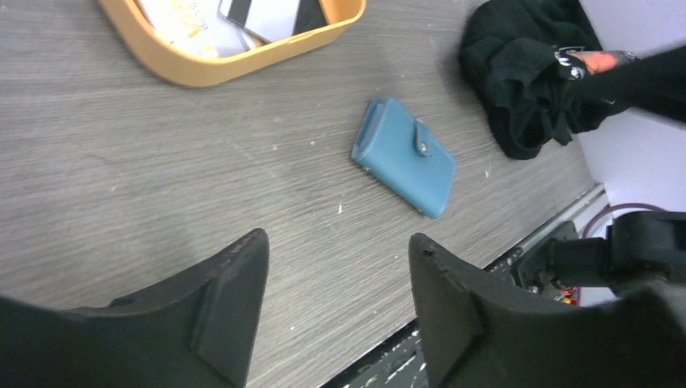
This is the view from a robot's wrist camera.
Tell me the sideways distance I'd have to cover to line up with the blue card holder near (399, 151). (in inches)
2.0 right
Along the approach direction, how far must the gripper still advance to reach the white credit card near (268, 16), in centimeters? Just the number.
18.2
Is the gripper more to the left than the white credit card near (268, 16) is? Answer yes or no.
No
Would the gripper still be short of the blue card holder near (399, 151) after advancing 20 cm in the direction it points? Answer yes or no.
No
